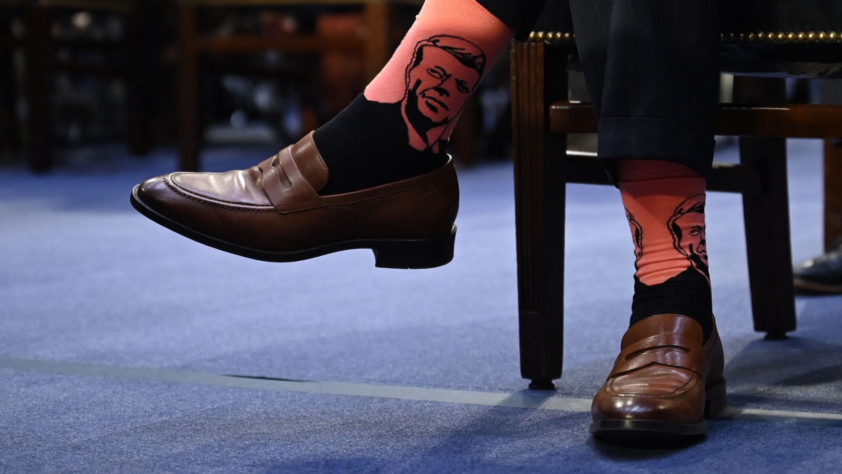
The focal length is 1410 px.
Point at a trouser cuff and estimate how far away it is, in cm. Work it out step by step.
Location: (653, 143)
Opposite edges: (600, 138), (712, 149)
Apparent span = √((712 − 600)² + (149 − 138)²) = 113 px
True span ≈ 10.7 cm
Distance from the camera = focal length × true span / apparent span = 1410 × 10.7 / 113 = 133.5 cm
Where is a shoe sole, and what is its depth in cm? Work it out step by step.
Location: (377, 245)
Opposite edges: (132, 205), (451, 258)
Apparent span = √((451 − 132)² + (258 − 205)²) = 323 px
True span ≈ 33.2 cm
Distance from the camera = focal length × true span / apparent span = 1410 × 33.2 / 323 = 144.9 cm
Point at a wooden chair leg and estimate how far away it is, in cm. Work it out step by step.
Location: (539, 209)
Opposite edges: (536, 44), (544, 389)
Apparent span = √((544 − 536)² + (389 − 44)²) = 345 px
True span ≈ 37.8 cm
Distance from the camera = focal length × true span / apparent span = 1410 × 37.8 / 345 = 154.5 cm
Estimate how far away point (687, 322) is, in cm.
138.0
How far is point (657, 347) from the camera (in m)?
1.37
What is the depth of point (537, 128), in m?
1.54
